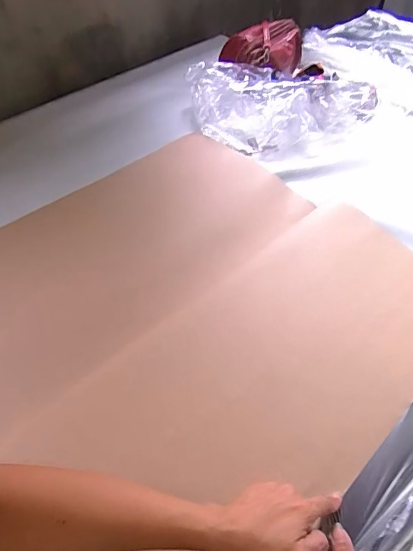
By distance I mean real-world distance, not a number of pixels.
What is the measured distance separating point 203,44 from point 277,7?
36.2 cm

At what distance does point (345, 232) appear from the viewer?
2.185ft

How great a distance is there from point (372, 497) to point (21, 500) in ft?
1.136

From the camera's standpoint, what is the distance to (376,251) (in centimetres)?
64.2

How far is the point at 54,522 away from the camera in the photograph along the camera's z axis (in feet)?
0.907

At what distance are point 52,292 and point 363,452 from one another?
19.01 inches

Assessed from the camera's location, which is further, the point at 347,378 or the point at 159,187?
the point at 159,187

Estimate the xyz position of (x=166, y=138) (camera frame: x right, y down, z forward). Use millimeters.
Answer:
(-85, -292, 911)

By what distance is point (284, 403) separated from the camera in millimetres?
459

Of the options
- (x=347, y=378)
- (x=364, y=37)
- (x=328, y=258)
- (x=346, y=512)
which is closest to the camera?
(x=346, y=512)

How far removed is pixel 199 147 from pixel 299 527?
0.731 m

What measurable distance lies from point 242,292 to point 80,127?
564 millimetres

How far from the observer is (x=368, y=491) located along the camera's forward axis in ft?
1.293

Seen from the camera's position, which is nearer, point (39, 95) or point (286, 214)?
point (286, 214)

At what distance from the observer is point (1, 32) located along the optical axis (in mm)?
876

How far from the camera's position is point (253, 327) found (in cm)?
52.3

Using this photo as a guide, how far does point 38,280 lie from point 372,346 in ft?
1.647

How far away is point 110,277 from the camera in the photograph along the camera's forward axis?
62.8 cm

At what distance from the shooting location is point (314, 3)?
143.0 cm

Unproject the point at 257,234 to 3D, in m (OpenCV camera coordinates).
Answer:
(0.088, -0.066, 0.687)

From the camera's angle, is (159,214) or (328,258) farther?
(159,214)

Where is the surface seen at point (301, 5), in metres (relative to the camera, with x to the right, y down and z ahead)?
(0.318, -0.874, 1.413)

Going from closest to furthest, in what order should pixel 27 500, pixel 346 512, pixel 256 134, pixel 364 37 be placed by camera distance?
pixel 27 500
pixel 346 512
pixel 256 134
pixel 364 37
